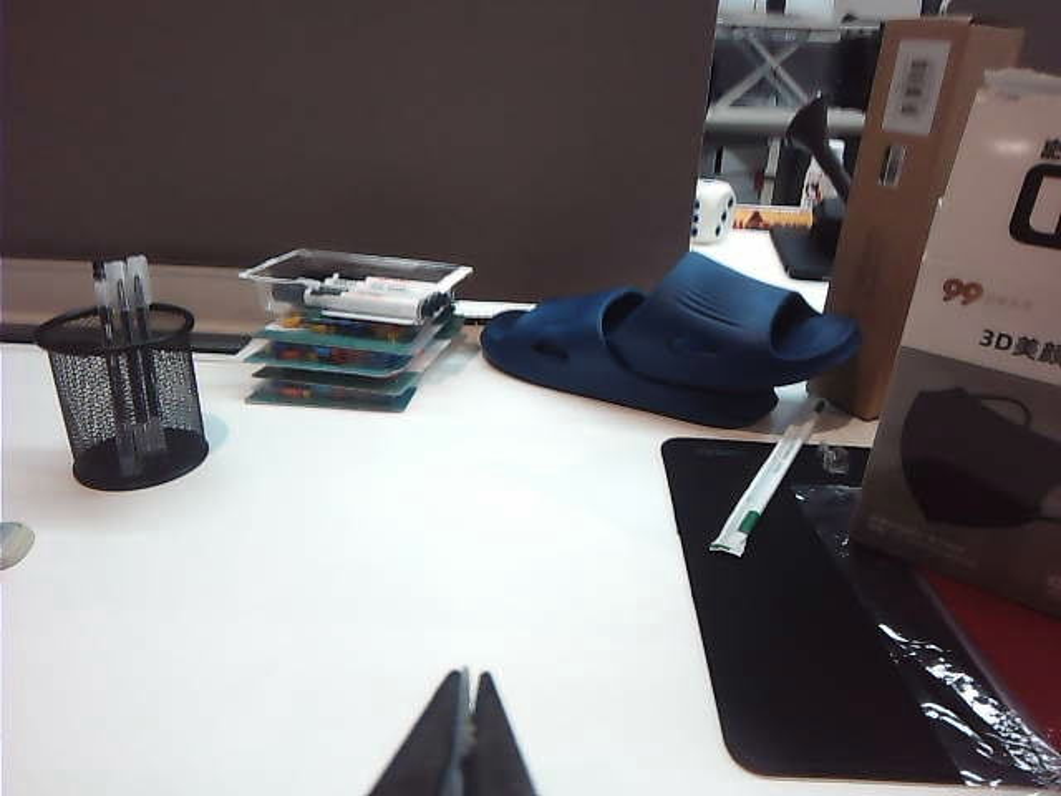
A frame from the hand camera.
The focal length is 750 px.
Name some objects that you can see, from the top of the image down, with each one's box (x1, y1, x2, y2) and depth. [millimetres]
- brown cardboard box: [811, 18, 1023, 420]; 522 mm
- face mask box: [852, 70, 1061, 615]; 393 mm
- white dice: [691, 179, 736, 244]; 1155 mm
- clear plastic tray: [240, 249, 472, 325]; 653 mm
- blue slipper: [608, 252, 860, 391]; 575 mm
- pen: [126, 255, 166, 453]; 516 mm
- pen: [93, 262, 138, 474]; 480 mm
- blue slipper: [481, 289, 778, 428]; 640 mm
- black mesh pen holder: [35, 303, 209, 491]; 477 mm
- black mat: [0, 322, 250, 355]; 731 mm
- pen: [710, 400, 826, 557]; 479 mm
- black mat: [663, 439, 960, 783]; 351 mm

